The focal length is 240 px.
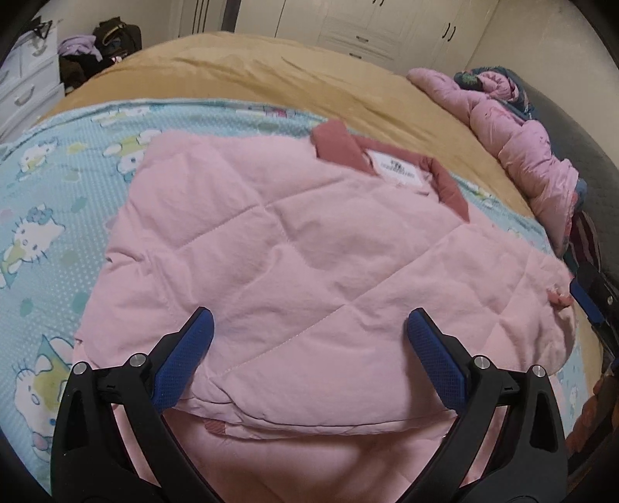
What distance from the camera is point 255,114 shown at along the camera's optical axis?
301 millimetres

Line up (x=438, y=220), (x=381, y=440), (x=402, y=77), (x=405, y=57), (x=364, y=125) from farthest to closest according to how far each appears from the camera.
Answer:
(x=405, y=57), (x=402, y=77), (x=364, y=125), (x=438, y=220), (x=381, y=440)

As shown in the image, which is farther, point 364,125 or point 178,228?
point 364,125

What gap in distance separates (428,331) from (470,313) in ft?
0.191

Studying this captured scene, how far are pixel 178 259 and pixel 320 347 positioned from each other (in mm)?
77

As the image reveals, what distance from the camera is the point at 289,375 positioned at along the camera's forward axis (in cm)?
8.5

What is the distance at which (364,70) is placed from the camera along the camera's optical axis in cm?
85.0

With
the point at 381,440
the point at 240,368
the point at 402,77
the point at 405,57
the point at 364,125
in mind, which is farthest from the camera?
the point at 405,57

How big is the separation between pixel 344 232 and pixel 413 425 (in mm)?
109

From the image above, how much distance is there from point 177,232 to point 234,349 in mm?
65

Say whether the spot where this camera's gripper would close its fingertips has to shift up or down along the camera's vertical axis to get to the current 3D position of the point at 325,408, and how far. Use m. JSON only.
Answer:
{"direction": "down", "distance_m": 0.029}

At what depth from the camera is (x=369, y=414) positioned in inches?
3.10

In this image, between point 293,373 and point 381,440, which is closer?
point 293,373

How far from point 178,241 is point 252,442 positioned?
11.3cm

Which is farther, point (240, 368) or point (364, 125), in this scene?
point (364, 125)

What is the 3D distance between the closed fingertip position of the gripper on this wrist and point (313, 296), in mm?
28

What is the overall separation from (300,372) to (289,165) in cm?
12.3

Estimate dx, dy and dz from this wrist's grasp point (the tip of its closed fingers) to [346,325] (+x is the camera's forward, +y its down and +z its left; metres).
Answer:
(-0.030, 0.000, -0.017)

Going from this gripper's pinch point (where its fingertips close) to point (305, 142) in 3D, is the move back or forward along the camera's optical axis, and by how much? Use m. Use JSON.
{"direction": "forward", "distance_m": 0.107}

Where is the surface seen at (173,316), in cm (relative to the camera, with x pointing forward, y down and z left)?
(9.0, 3.1, 6.0)

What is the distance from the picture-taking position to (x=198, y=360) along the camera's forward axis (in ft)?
0.266

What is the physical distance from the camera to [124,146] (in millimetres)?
210

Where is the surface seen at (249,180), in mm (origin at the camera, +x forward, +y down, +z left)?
(135, -39, 36)

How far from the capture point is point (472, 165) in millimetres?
507

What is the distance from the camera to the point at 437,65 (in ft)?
5.499

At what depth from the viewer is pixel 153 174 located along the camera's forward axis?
0.122 m

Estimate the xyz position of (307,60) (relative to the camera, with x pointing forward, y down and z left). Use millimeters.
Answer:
(680, -685, 7)
